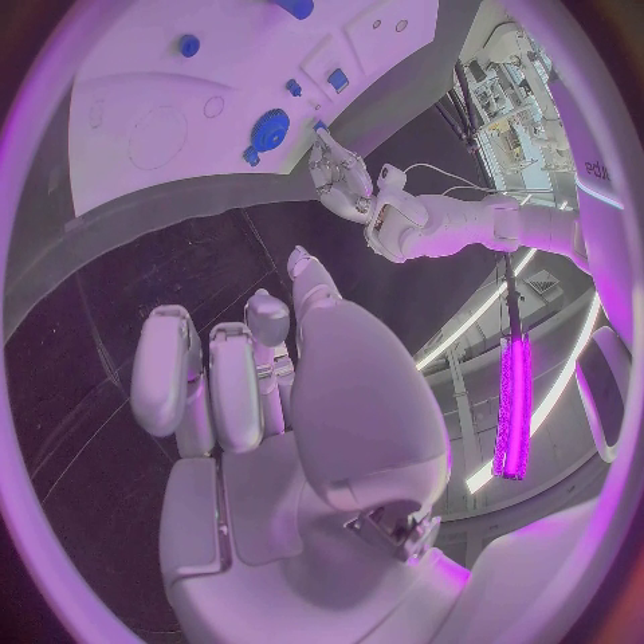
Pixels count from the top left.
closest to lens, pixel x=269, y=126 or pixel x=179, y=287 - Pixel x=269, y=126.
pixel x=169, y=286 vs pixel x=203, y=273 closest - Pixel x=169, y=286.
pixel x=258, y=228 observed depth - 100.6 centimeters.
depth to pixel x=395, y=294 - 115.7 centimeters.
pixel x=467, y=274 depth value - 106.2 centimeters.
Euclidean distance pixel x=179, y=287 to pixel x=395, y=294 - 126.7 centimeters.
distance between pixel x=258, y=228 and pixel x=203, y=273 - 39.3 centimeters.
